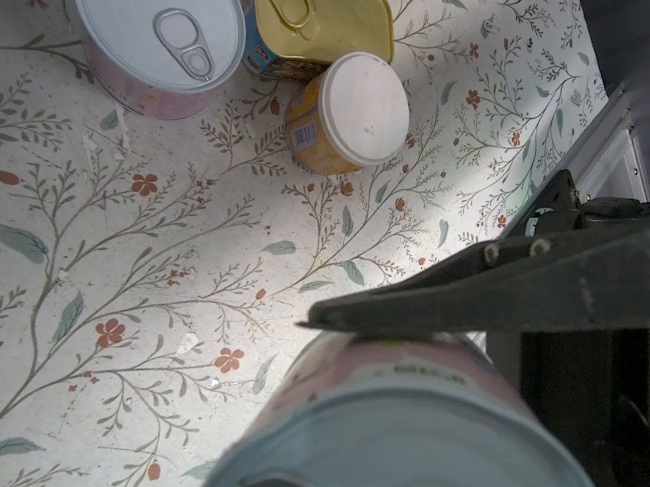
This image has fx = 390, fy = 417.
Measured from the camera, the point at (70, 440) is 10.1 in away.
In the comparison between the point at (534, 318) and the point at (50, 110), the closer to the camera is the point at (534, 318).
The depth at the point at (167, 188) is 10.8 in.
The point at (293, 273) has a depth from the camera of 12.3 in.
Between the point at (430, 187) and the point at (83, 56), the one closer to the camera is the point at (83, 56).
